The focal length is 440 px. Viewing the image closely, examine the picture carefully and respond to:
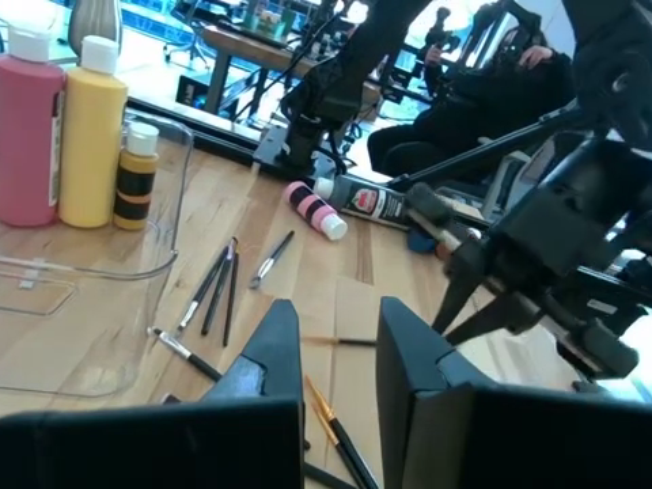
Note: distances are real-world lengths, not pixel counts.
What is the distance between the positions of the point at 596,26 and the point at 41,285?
39.0cm

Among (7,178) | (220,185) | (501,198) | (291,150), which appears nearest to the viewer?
(7,178)

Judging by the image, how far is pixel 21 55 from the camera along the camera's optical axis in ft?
1.006

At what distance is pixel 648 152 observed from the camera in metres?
0.306

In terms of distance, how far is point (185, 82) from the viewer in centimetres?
247.1

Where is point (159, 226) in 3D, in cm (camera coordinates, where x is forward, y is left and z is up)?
(44.9, 17.5, 1.9)

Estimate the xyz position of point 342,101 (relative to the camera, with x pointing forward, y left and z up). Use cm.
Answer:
(60.7, -2.2, 19.6)

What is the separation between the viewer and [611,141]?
32.5 cm

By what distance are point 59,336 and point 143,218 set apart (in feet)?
0.688

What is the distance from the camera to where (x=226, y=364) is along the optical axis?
0.327m

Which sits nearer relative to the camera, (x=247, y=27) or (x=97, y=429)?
(x=97, y=429)

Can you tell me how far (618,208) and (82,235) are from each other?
432 millimetres

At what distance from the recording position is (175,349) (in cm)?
31.8

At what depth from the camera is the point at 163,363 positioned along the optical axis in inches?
12.02

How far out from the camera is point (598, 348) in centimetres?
29.3

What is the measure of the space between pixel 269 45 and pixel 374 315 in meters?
1.757

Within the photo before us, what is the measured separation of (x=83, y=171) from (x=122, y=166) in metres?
0.034

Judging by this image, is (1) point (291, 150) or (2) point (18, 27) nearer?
(2) point (18, 27)

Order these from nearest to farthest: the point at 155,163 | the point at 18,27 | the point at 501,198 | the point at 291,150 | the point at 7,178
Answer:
the point at 18,27, the point at 7,178, the point at 155,163, the point at 291,150, the point at 501,198

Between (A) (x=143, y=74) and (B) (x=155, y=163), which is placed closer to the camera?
(B) (x=155, y=163)

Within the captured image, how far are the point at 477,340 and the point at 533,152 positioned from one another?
33.6 cm

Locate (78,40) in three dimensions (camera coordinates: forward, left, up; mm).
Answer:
(471, 280, 231)

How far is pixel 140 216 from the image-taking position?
0.418 metres
